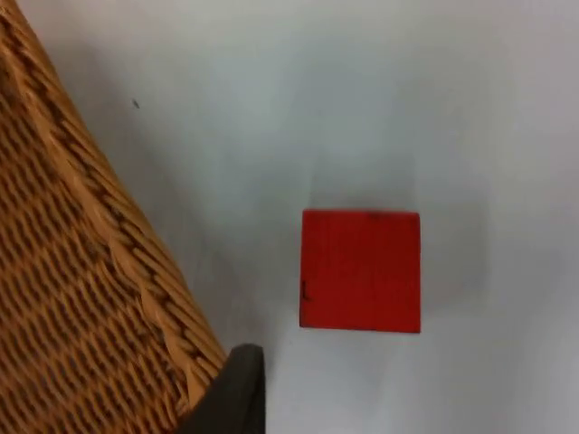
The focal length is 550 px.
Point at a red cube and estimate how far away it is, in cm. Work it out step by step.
Pixel: (360, 255)
Opposite edges: (359, 329), (363, 211)
Size in pixels = √((363 − 359)² + (329 − 211)²) = 118 px
Physical size ≈ 4.7 cm
Distance from the camera = focal length × physical size / size in pixels = 550 × 4.7 / 118 = 21.9 cm
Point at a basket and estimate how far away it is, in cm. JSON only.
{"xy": [111, 350], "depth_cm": 26.0}
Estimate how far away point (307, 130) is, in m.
0.278
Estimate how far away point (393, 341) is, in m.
0.261
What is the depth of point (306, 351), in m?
0.264
